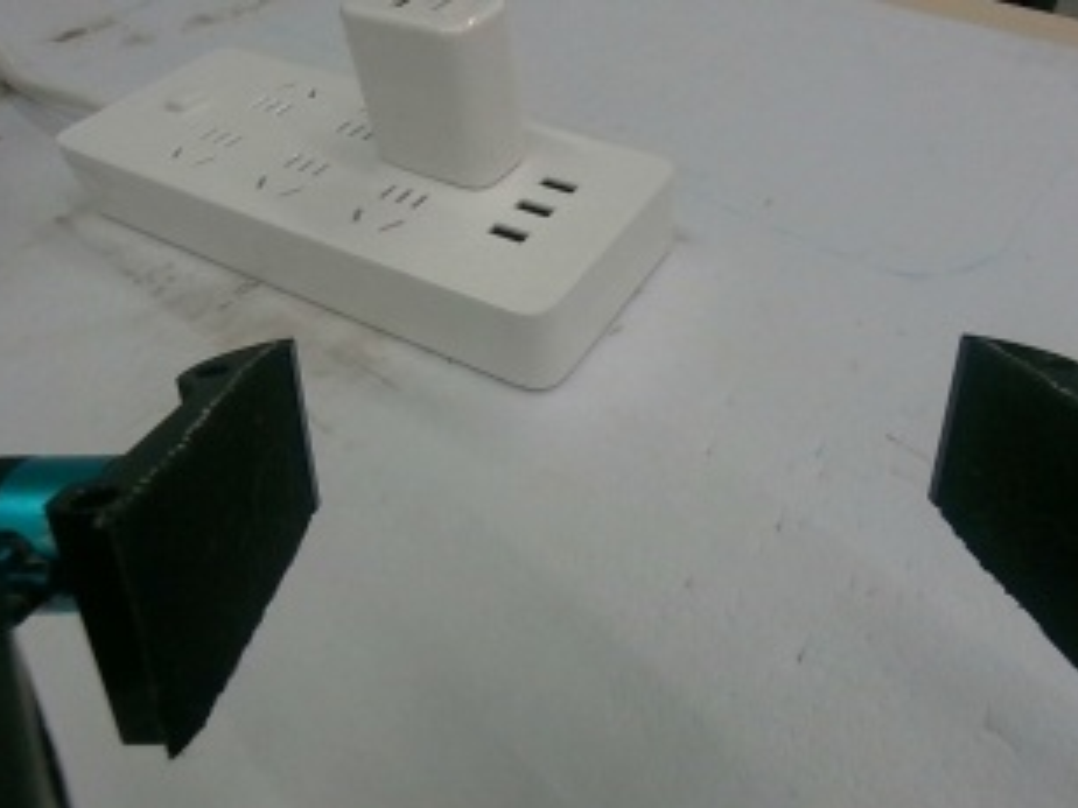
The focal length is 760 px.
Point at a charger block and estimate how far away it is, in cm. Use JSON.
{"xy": [435, 82], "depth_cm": 21.5}
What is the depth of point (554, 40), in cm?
37.9
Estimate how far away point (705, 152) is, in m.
0.30
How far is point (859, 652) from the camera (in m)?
0.17
